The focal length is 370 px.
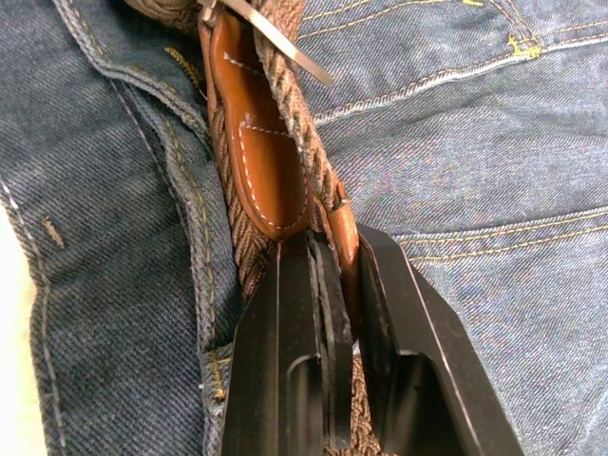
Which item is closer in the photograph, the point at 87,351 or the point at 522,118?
the point at 87,351

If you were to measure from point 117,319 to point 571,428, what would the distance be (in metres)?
0.160

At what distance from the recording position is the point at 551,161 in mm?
163

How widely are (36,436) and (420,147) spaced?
141 millimetres

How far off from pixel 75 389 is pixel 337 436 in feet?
0.194

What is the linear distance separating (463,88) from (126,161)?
0.436ft

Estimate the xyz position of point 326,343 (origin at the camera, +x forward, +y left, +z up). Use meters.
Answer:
(0.063, -0.004, -0.020)

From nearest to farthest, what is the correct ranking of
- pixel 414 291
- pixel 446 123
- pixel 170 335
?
pixel 414 291
pixel 170 335
pixel 446 123

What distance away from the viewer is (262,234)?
0.299 feet

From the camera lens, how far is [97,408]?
83 mm

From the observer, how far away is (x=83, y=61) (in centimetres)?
10.9

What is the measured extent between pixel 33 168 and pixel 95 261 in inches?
1.19

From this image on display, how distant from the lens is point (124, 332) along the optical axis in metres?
0.088

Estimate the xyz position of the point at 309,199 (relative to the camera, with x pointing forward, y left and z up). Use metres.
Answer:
(0.099, -0.002, 0.007)

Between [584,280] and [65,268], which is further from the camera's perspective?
[584,280]

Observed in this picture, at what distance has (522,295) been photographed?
143 mm

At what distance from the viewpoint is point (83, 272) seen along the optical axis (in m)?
0.093

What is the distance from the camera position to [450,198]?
0.140 meters

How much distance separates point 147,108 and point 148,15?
3.0 centimetres

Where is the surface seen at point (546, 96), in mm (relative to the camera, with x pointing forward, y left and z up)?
(169, -113, 60)

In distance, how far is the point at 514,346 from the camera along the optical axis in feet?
0.448

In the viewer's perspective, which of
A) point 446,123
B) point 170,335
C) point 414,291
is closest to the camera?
point 414,291

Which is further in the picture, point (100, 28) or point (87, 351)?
point (100, 28)
